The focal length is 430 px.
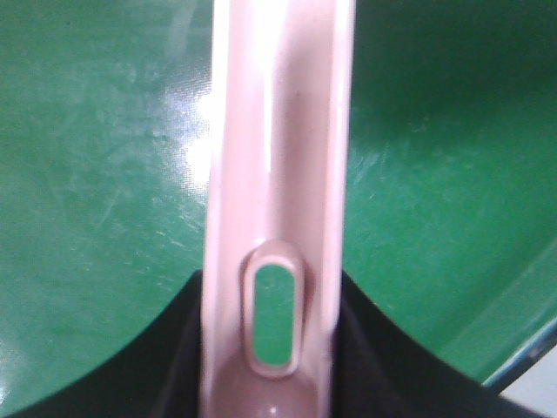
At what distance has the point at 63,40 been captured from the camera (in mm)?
197

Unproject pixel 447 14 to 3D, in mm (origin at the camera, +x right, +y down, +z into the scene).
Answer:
(70, -69, 167)

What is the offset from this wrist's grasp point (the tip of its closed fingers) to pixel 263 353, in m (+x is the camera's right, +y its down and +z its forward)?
(-0.002, 0.062, 0.127)

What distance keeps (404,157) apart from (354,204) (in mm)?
31

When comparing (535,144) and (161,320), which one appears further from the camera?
(535,144)

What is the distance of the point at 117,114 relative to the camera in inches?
8.15

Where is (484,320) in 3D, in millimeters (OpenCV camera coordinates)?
(110, 65, 219)

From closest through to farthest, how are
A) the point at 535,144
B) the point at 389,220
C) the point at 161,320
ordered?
1. the point at 161,320
2. the point at 535,144
3. the point at 389,220

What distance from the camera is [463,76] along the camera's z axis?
0.574 feet

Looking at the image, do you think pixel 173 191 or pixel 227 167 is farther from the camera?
pixel 173 191

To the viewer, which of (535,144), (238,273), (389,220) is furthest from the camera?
(389,220)

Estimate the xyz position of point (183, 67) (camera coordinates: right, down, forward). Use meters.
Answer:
(-0.037, -0.055, 0.192)

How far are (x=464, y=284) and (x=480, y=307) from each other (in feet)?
0.054

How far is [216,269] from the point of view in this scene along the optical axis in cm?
10.0

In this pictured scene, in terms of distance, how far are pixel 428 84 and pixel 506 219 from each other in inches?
2.85

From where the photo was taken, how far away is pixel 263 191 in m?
0.119

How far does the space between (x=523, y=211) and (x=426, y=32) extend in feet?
0.295

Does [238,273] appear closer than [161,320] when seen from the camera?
No

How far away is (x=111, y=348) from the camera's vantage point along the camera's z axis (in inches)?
10.78

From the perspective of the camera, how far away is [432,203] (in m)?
0.198

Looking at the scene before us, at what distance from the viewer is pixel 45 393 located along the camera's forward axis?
303mm

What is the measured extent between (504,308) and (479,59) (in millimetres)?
123

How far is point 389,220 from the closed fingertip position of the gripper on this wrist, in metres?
0.104

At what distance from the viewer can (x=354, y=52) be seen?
17.8cm

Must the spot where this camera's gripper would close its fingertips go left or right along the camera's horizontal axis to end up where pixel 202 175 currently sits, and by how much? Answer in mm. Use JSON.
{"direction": "left", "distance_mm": 32}

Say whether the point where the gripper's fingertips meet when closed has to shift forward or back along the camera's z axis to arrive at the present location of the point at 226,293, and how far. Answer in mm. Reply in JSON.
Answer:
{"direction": "back", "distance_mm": 21}

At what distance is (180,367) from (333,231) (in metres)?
0.047
